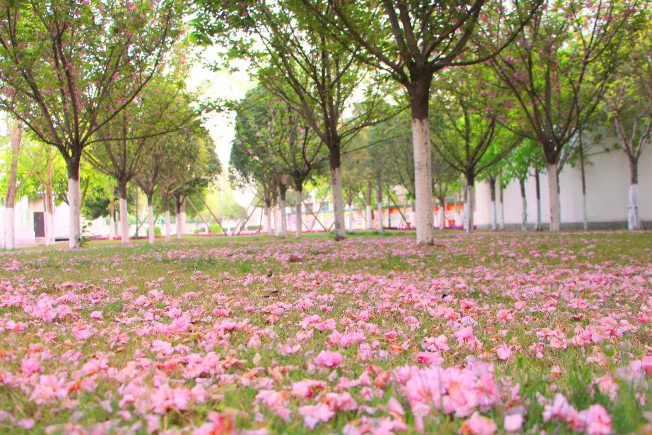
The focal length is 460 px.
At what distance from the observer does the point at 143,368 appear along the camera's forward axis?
212 cm

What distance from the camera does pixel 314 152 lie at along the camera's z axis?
24940 millimetres

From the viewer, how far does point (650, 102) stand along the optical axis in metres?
19.4

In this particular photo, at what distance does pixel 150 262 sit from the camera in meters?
8.64

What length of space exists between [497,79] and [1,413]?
18778 millimetres

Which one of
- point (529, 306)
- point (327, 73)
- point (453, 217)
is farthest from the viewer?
point (453, 217)

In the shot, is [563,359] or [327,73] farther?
[327,73]

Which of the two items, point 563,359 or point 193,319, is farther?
point 193,319

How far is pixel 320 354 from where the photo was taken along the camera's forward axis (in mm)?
2150

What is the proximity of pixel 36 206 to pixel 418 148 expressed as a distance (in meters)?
49.0

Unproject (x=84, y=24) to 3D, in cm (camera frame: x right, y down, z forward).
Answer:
(-687, -549, 1338)

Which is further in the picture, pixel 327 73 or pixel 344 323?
pixel 327 73

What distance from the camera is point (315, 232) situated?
41094 millimetres

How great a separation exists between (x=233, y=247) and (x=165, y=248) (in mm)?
2106

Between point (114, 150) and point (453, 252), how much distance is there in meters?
18.0

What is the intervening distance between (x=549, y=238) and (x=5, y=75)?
1654cm

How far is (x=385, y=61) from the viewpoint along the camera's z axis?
407 inches

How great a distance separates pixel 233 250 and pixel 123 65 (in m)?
7.42

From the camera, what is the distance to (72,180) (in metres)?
16.0

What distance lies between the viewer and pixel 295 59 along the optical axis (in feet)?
49.2

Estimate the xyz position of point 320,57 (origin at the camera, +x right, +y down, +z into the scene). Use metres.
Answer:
(-0.21, -5.98, 17.45)

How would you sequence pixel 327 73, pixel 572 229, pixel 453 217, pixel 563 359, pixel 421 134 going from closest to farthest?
pixel 563 359 < pixel 421 134 < pixel 327 73 < pixel 572 229 < pixel 453 217

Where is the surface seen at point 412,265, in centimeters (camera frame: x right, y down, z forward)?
(138, 76, 739)
